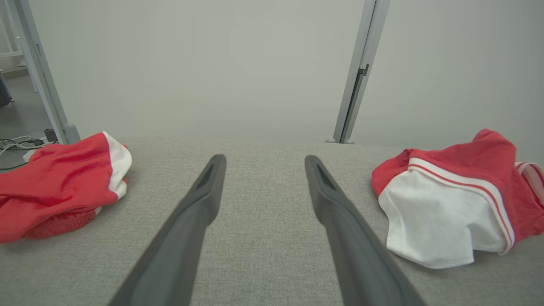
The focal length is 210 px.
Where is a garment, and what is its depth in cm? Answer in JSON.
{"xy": [461, 196], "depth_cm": 19.7}
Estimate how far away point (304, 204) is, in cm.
26.7
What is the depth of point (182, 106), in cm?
71.1
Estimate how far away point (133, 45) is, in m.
0.619
